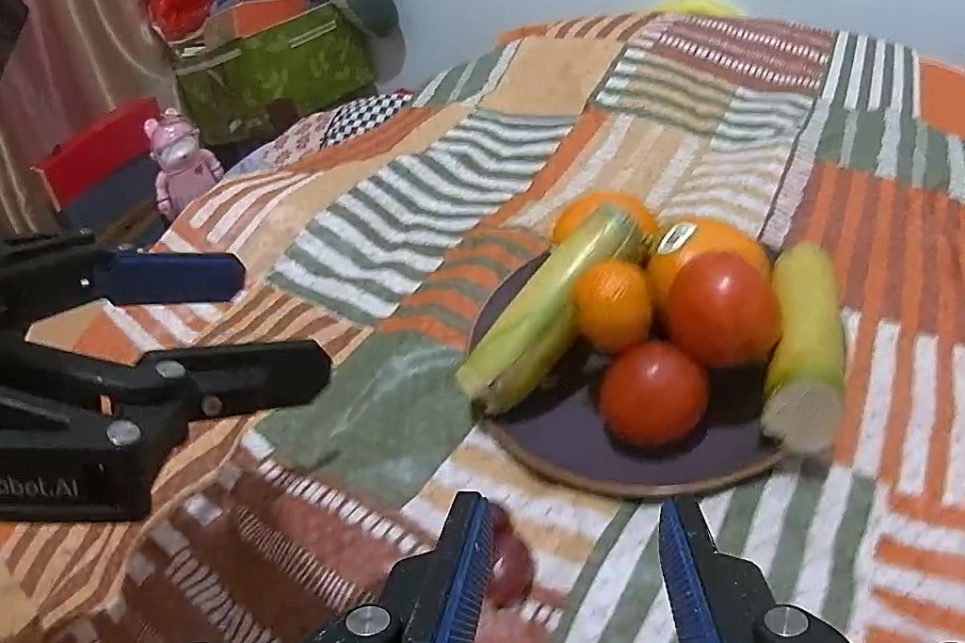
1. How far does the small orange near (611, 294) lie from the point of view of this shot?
23.8 centimetres
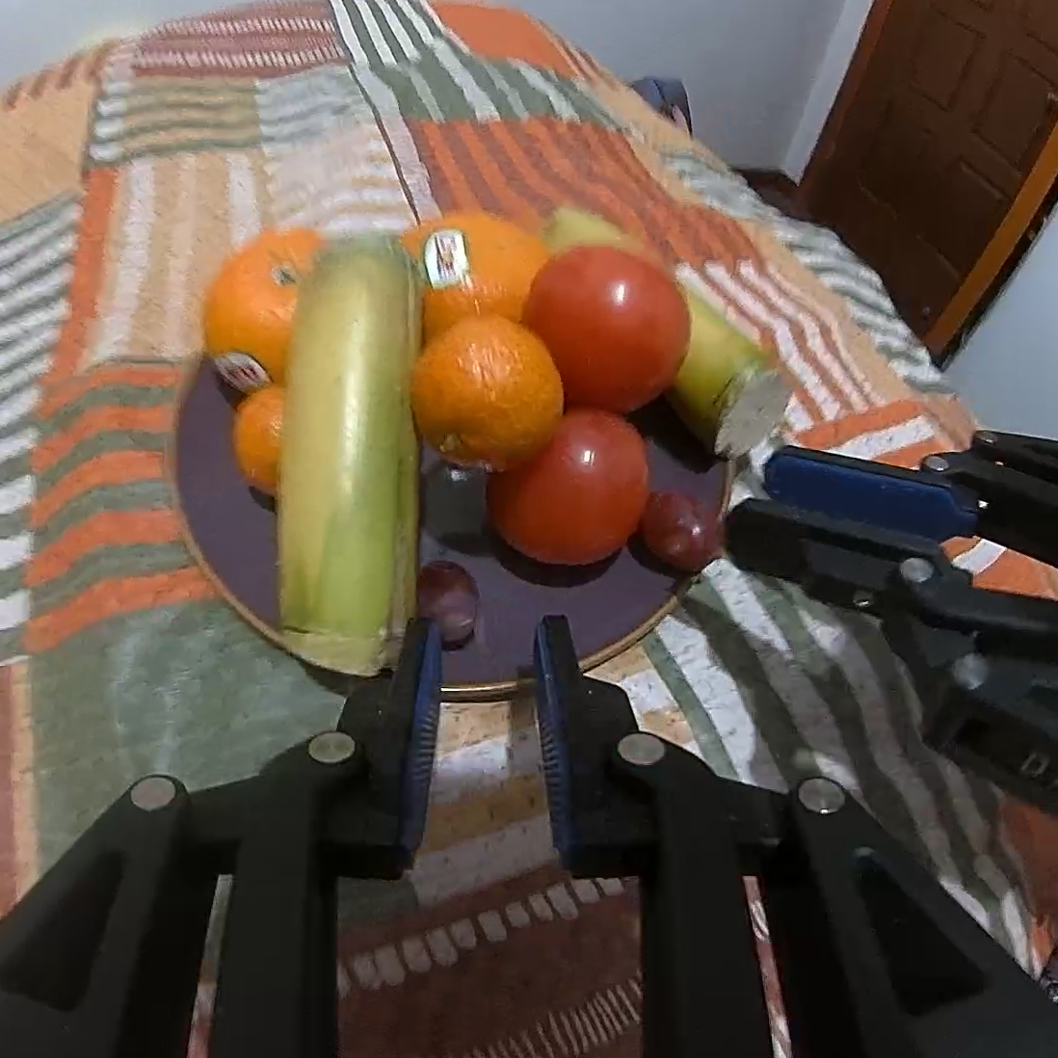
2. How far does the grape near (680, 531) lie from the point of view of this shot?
16.4 centimetres
